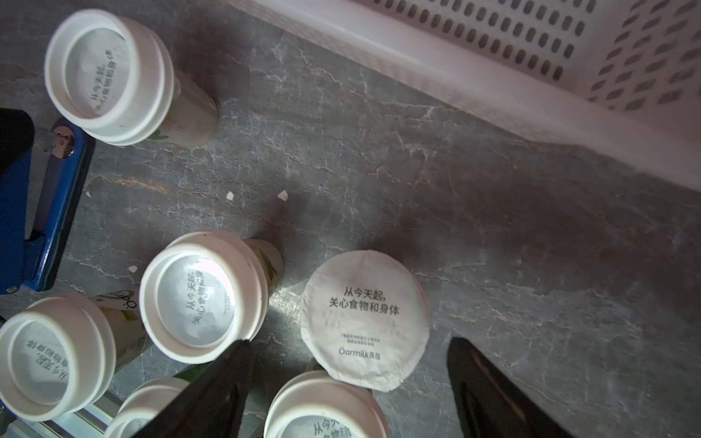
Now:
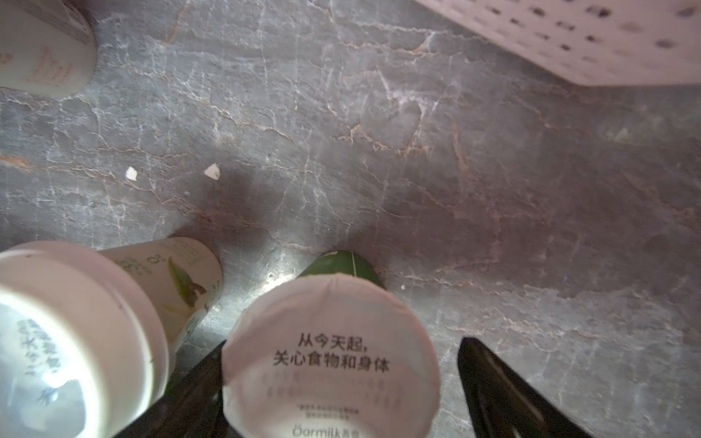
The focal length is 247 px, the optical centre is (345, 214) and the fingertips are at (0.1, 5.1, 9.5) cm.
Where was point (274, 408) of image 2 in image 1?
[329, 335]
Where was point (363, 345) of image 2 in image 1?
[383, 296]
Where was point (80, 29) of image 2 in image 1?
[213, 108]
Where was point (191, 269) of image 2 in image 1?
[270, 257]
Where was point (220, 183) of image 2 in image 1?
[287, 203]
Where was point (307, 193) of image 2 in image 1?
[345, 211]
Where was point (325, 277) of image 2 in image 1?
[361, 252]
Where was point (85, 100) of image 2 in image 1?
[207, 149]
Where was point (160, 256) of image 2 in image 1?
[254, 246]
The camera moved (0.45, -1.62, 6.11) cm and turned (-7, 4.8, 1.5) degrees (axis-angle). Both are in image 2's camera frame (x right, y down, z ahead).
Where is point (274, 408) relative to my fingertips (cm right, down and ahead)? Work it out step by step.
In image 1: (329, 335)
Lens distortion: small
Without the rotation = (329, 335) rotated by (7, -4.8, -1.5) degrees = (312, 301)
Parallax in y = 301 - 408 = -107 px
Pixels from centre = 301 - 214 = 87 px
Depth = (focal length * move down - pixels from centre * move ahead) / parallax = (247 * (-1.62) - 87 * 6.11) / (-107) = (-400.14 - 531.57) / (-107) = -931.71 / (-107) = 8.7 cm
Right of the camera ≈ -2.5 cm
Down from the camera ≈ 6.4 cm
Offset = (right, down, depth) - fingertips = (-2.5, 6.4, 8.7) - (0.1, 5.1, 9.5) = (-2.6, 1.3, -0.8) cm
Would the fingertips close on that exact spot? maybe
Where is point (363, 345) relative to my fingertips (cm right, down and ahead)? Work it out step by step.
In image 1: (383, 296)
Lens distortion: small
Without the rotation = (383, 296) rotated by (7, -4.8, -1.5) degrees = (363, 262)
Parallax in y = 262 - 345 = -83 px
Pixels from centre = 262 - 214 = 48 px
Depth = (focal length * move down - pixels from centre * move ahead) / parallax = (247 * (-1.62) - 48 * 6.11) / (-83) = (-400.14 - 293.28) / (-83) = -693.42 / (-83) = 8.4 cm
Right of the camera ≈ 0.6 cm
Down from the camera ≈ 4.1 cm
Offset = (right, down, depth) - fingertips = (0.6, 4.1, 8.4) - (0.1, 5.1, 9.5) = (0.5, -1.0, -1.1) cm
Would the fingertips close on that exact spot? maybe
